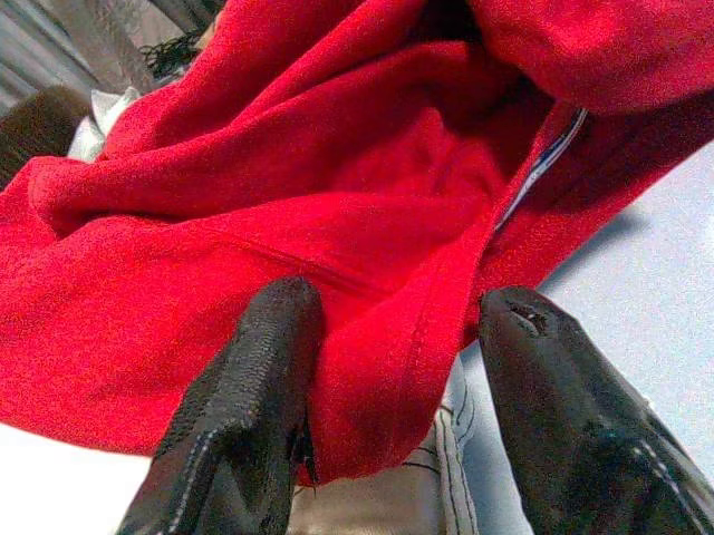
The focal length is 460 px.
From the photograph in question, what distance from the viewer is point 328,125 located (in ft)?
0.387

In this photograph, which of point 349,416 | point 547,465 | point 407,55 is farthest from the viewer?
point 407,55

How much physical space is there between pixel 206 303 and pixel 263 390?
5.2 cm

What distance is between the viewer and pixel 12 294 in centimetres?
12.1

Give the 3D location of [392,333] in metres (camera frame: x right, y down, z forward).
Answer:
(0.007, 0.014, 0.095)

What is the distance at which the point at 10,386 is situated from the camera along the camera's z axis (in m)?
0.115

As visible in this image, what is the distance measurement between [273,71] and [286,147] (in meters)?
0.021

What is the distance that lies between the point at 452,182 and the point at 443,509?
0.310ft

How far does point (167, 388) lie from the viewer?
0.110 meters

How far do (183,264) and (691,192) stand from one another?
0.606 ft

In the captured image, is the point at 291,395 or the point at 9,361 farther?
the point at 9,361

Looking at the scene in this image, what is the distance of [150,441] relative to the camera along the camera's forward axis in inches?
4.18

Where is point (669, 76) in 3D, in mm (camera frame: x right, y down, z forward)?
(63, -39, 91)

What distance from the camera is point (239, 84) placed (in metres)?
0.117

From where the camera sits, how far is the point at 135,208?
12.2 centimetres

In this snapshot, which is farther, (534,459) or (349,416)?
(349,416)

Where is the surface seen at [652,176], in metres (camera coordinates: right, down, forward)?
(0.080, -0.024, 0.123)

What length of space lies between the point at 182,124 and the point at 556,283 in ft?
0.483

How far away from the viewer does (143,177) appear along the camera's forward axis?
0.116 metres

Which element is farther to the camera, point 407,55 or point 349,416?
point 407,55

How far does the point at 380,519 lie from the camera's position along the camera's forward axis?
0.402 feet

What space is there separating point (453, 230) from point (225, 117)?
0.223 ft

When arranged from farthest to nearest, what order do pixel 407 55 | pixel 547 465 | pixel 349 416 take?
pixel 407 55 > pixel 349 416 > pixel 547 465
